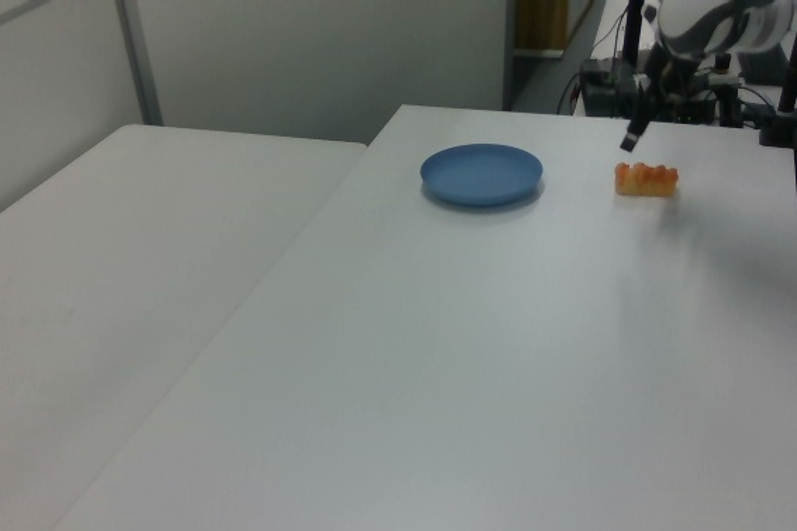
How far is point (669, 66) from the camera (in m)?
1.295
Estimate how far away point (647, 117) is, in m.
1.324
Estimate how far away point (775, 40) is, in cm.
115.7
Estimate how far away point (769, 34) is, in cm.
114.5
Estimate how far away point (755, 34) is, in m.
1.138
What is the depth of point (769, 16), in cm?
112.9
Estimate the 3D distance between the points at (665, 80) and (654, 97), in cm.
2.9
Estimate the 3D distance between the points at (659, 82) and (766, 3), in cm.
27.9
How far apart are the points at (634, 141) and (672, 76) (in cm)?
11.4
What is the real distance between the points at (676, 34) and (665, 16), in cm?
3.1
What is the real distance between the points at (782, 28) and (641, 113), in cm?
22.9
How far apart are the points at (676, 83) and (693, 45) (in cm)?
18.6
